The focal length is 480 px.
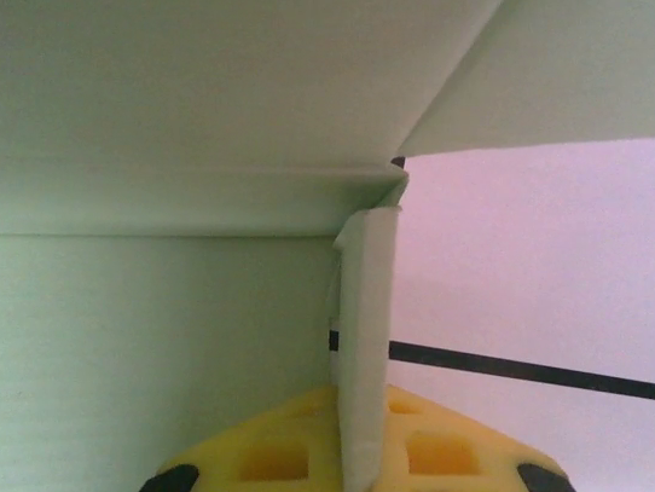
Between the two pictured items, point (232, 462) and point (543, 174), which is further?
point (543, 174)

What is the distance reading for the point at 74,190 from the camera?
83 millimetres

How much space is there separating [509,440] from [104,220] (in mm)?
77

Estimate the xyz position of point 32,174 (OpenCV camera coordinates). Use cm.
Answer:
(-4.9, -1.2, 8.1)

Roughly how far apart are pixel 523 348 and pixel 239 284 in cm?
6.6

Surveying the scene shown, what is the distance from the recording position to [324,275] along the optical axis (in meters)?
0.10

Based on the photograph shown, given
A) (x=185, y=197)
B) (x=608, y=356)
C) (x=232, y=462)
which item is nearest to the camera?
(x=232, y=462)

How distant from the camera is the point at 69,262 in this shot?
0.293 ft

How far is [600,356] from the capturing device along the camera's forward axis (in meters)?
0.11

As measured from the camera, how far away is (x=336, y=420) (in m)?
0.08

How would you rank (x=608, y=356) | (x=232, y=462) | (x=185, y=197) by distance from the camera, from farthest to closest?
(x=608, y=356), (x=185, y=197), (x=232, y=462)

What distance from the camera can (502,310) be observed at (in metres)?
0.11

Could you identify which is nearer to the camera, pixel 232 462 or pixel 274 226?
pixel 232 462

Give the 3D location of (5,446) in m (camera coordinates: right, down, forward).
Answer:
(-0.056, 0.035, 0.085)

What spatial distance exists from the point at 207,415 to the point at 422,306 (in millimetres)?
49

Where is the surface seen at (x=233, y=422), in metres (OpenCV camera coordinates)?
(-0.018, 0.034, 0.094)

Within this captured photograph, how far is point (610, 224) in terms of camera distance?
11.7 centimetres

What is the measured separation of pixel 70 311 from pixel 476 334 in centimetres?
8.3

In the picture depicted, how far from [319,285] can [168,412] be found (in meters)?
0.04

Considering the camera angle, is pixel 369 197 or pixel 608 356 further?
pixel 608 356

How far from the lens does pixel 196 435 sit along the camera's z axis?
9.2 centimetres

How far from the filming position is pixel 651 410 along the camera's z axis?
4.54 inches

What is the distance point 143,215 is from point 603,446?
116 mm
